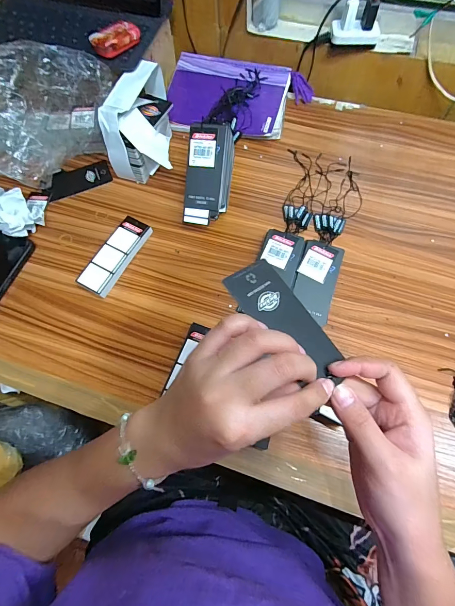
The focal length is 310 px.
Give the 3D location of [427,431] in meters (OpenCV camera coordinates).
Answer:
(0.129, 0.082, 0.202)

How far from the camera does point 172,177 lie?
19.91 inches

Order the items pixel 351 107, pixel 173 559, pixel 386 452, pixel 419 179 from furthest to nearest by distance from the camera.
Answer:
pixel 351 107 → pixel 419 179 → pixel 173 559 → pixel 386 452

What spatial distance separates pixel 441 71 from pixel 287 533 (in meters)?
0.688

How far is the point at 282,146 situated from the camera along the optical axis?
0.521 meters

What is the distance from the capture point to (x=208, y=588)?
0.779 ft

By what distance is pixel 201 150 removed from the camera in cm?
42.0

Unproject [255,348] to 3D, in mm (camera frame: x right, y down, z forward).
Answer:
(16, 26, 181)

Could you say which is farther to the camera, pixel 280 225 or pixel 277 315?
pixel 280 225

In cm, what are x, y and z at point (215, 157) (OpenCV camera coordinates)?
(-1.6, -19.5, 42.0)

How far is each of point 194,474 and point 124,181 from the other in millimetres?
464

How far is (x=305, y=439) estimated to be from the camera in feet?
1.160

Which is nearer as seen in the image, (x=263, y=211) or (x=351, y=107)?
(x=263, y=211)

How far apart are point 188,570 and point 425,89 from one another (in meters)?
0.716

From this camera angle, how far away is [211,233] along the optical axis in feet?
1.508

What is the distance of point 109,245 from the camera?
1.430 feet

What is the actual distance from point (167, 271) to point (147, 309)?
6.2cm

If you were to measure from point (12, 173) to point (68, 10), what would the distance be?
287 millimetres

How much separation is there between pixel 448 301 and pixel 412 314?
5.4cm

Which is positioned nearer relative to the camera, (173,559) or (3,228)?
(173,559)

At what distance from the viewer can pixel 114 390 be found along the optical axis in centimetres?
38.4

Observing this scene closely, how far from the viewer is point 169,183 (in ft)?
1.643

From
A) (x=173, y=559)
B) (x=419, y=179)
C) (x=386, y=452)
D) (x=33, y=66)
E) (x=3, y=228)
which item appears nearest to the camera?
(x=386, y=452)
